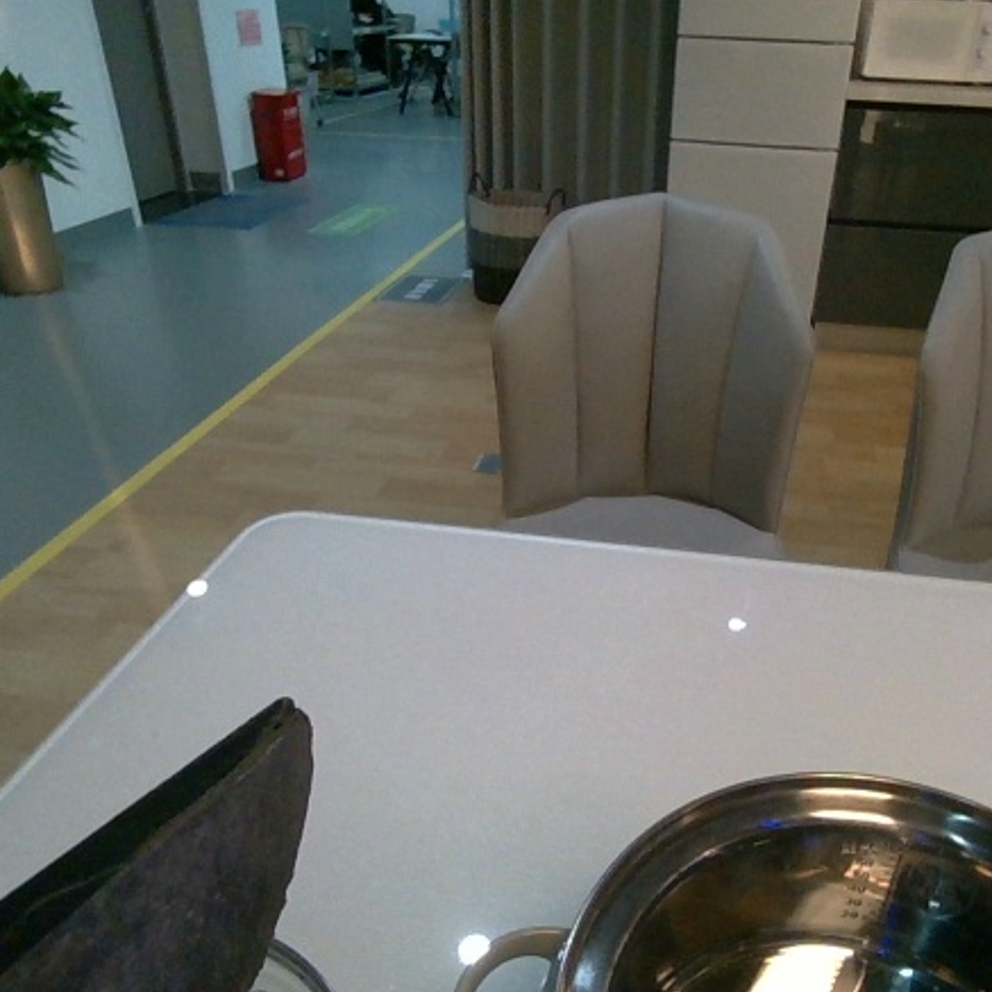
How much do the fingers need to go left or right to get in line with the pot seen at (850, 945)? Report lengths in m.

right by 0.10 meters

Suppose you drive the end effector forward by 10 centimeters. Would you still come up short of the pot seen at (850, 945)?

yes

